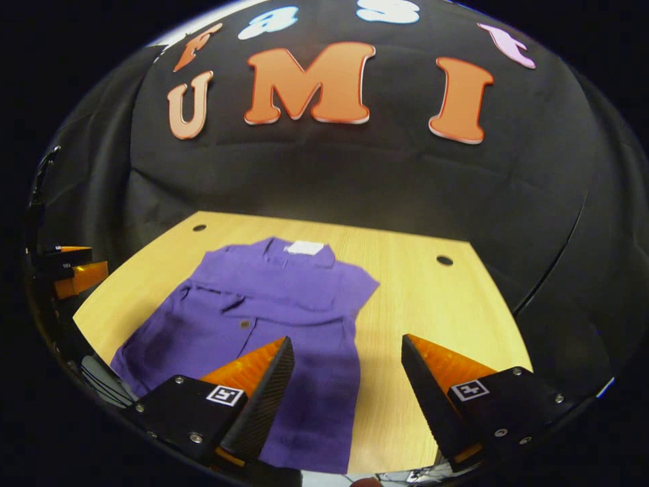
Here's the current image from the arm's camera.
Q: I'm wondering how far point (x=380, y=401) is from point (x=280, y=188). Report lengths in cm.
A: ~67.7 centimeters.
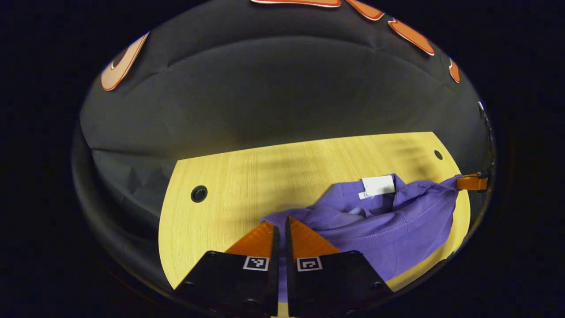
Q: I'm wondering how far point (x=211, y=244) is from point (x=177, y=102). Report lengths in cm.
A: ~35.5 centimeters.
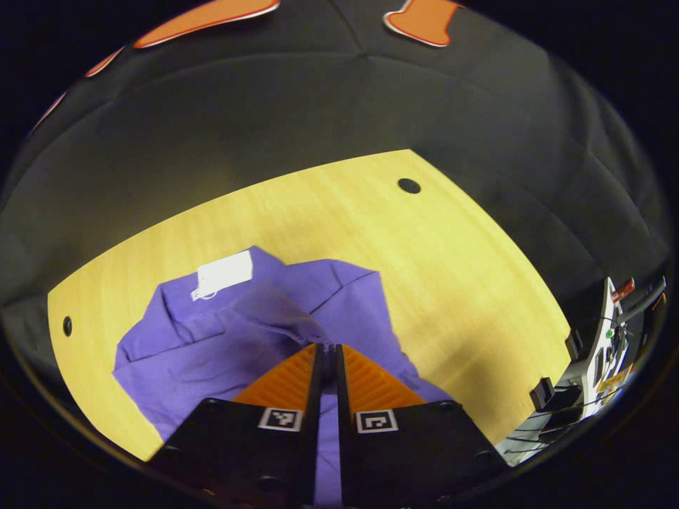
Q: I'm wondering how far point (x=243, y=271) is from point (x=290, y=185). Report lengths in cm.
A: ~23.1 centimeters.
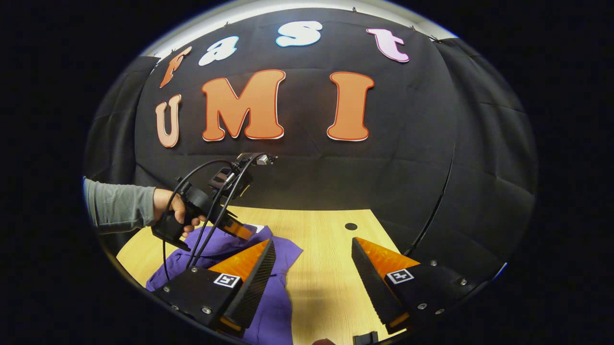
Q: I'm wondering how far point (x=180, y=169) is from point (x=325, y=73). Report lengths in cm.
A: ~83.1 centimeters.
